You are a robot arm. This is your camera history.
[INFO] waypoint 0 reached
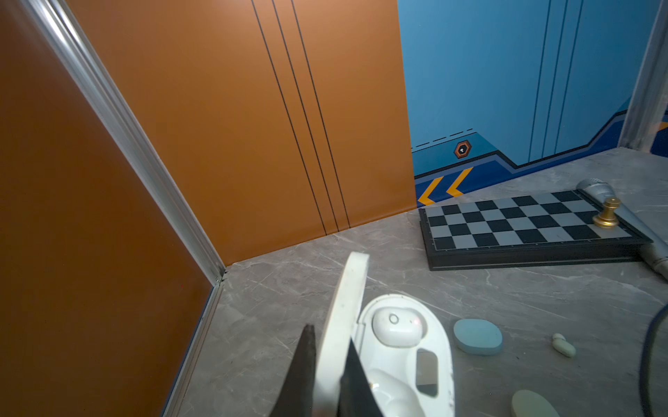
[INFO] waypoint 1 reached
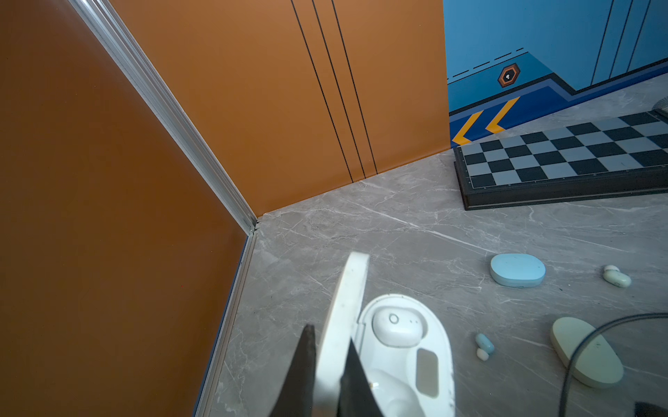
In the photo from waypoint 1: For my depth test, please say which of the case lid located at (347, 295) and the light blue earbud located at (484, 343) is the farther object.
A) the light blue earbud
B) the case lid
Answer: A
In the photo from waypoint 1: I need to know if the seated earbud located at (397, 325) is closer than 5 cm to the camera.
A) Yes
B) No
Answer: B
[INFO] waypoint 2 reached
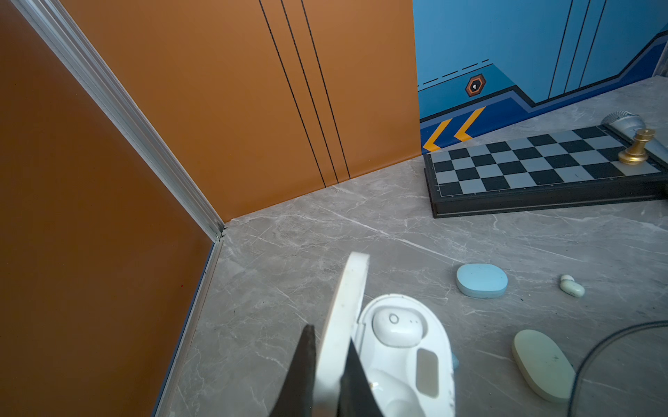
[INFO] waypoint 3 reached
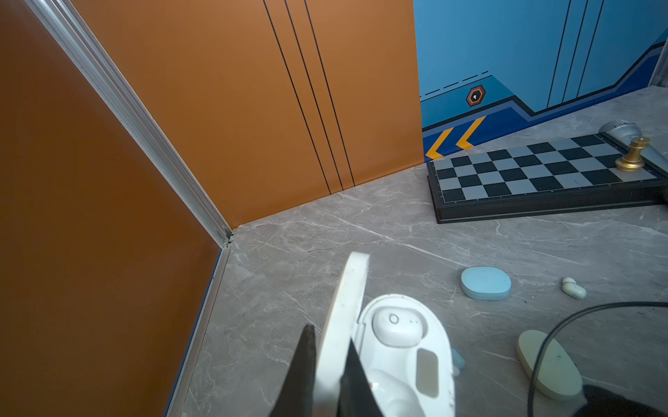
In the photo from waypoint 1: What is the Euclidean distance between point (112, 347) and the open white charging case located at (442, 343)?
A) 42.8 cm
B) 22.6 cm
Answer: A
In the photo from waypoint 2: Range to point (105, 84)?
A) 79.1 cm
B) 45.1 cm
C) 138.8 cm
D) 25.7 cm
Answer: B
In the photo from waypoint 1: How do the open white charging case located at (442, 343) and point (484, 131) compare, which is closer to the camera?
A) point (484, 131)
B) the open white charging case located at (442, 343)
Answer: B
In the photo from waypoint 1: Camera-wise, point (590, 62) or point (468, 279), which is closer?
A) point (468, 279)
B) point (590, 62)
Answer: A
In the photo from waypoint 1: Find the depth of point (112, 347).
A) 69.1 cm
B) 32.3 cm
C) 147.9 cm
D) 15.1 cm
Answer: B
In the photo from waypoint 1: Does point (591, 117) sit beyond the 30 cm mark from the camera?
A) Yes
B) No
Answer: A
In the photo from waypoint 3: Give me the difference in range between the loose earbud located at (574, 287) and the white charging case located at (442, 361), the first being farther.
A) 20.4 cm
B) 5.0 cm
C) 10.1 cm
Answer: A
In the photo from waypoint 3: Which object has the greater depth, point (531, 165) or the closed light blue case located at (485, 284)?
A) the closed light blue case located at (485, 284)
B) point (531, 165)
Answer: B
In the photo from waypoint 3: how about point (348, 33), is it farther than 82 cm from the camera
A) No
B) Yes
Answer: A
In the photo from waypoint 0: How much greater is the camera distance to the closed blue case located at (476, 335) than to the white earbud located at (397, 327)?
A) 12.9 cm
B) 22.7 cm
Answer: B
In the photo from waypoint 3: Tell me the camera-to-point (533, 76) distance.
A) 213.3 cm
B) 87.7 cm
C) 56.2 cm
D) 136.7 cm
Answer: C
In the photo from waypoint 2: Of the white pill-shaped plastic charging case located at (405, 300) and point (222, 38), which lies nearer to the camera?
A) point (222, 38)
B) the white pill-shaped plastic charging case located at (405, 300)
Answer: B
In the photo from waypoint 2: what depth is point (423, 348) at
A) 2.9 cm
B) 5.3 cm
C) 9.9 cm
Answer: C
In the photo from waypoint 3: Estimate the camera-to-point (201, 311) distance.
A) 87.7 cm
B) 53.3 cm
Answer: B
